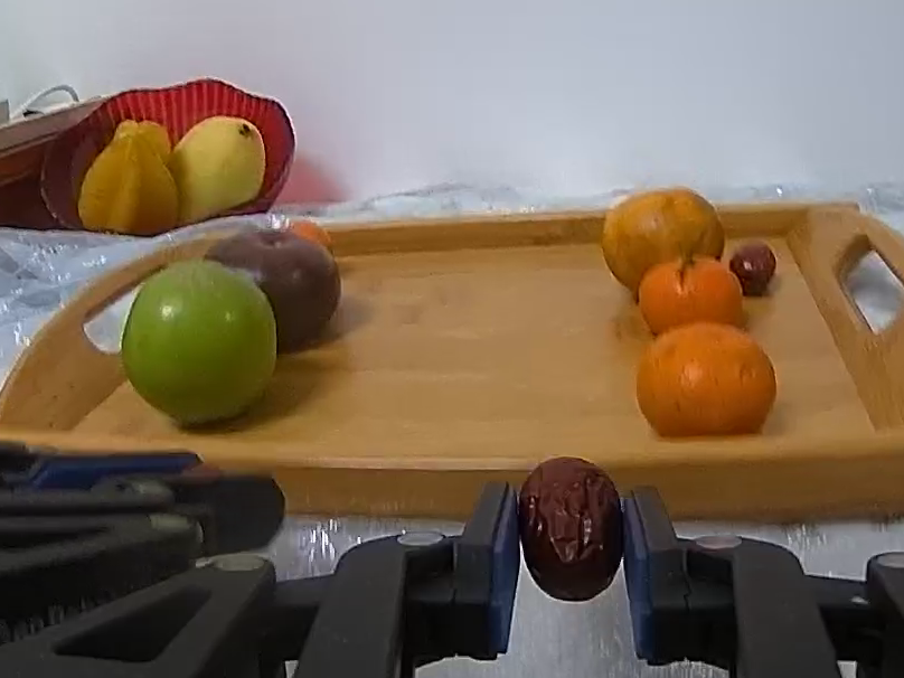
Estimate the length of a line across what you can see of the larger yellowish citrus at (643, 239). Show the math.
Real span ≈ 5.1 cm
Edges: (604, 256), (714, 209)
Span in pixels = sqrt((714 - 604)^2 + (256 - 209)^2) = 120 px
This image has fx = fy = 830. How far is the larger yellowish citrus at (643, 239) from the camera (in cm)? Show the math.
Distance from the camera = focal length * real span / span in pixels = 830 * 5.1 / 120 = 35.3 cm
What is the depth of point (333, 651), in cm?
7.0
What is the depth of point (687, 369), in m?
0.238
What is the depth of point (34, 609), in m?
0.079
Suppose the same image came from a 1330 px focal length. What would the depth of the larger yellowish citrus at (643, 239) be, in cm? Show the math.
Distance from the camera = focal length * real span / span in pixels = 1330 * 5.1 / 120 = 56.5 cm
